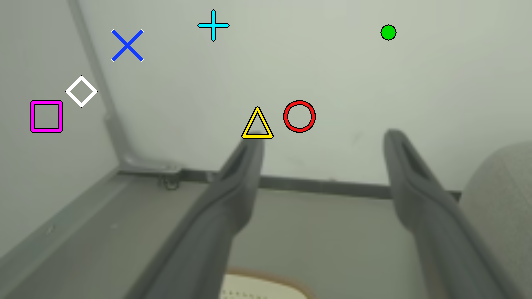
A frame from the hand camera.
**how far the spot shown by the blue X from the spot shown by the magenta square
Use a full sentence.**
The distance from the spot shown by the blue X to the spot shown by the magenta square is 29.1 cm.

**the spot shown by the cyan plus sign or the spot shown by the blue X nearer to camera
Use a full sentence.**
Looking at the spot shown by the cyan plus sign and the spot shown by the blue X, what sits nearer the lens is the spot shown by the cyan plus sign.

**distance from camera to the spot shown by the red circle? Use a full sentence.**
Relative to the camera, the spot shown by the red circle sits at a depth of 86.9 cm.

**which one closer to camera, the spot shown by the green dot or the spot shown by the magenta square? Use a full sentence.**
Between the spot shown by the green dot and the spot shown by the magenta square, the one more in the foreground is the spot shown by the green dot.

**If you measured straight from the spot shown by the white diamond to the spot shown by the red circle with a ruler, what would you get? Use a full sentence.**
Measured point to point, the spot shown by the white diamond and the spot shown by the red circle are 66.9 cm apart.

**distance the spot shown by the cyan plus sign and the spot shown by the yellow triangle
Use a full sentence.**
The estimated distance from the spot shown by the yellow triangle to the spot shown by the cyan plus sign is 28.7 cm.

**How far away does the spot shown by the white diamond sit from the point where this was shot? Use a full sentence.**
Seen from the camera, the spot shown by the white diamond lies at a depth of 99.5 cm.

